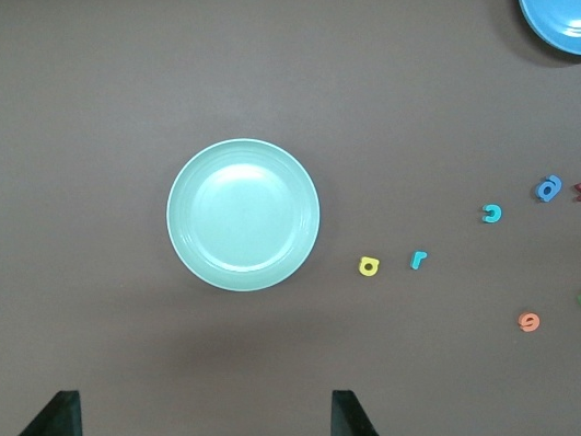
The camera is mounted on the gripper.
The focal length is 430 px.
I need the approach-axis distance from the fingertips to the green plate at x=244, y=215. In mm, please.
Answer:
About 407 mm, forward only.
What two moves in the plane perpendicular to the gripper's axis would put the TCP in line with the green plate? In mm, please.
Answer:
Shift it 23 mm to the right and 59 mm up.
